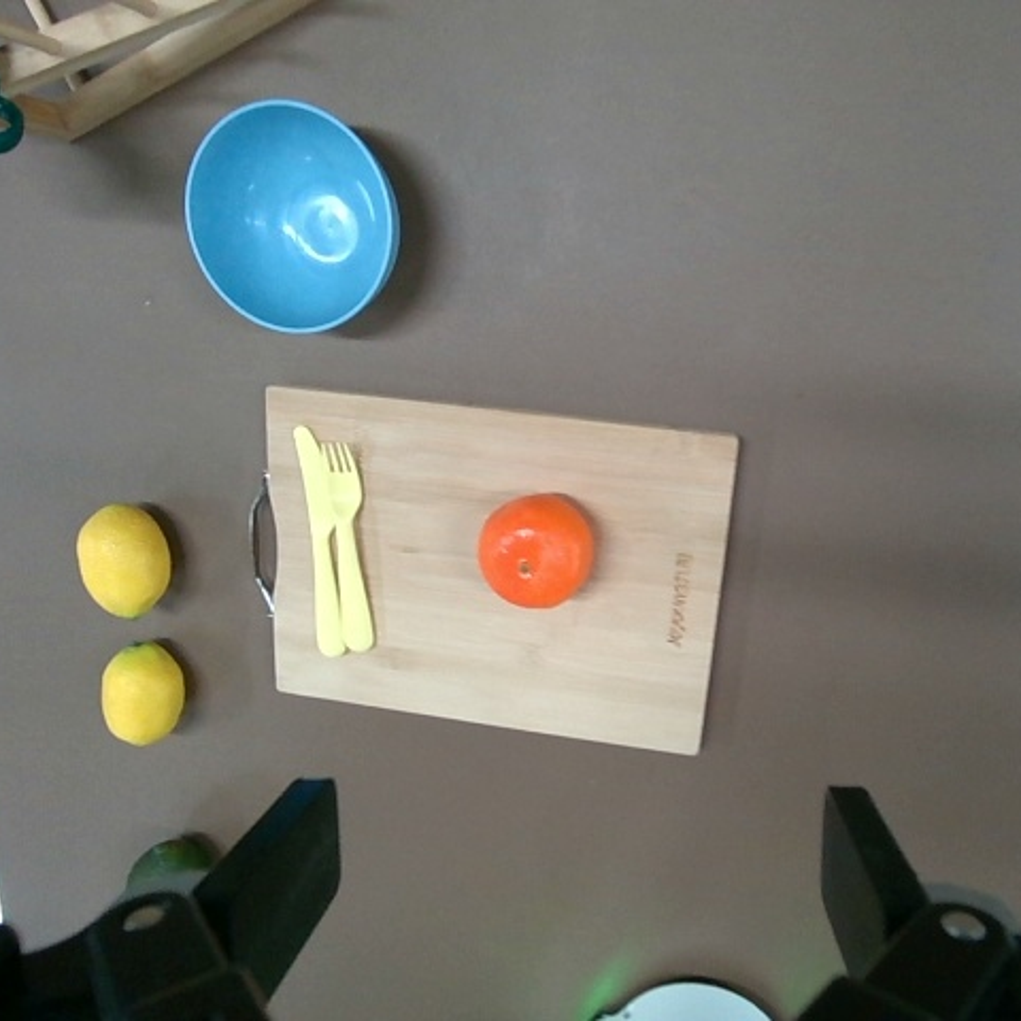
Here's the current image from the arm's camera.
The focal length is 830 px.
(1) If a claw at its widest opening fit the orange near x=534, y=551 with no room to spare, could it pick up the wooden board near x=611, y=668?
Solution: No.
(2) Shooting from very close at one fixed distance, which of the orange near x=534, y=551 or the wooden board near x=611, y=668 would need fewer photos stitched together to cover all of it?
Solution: The orange.
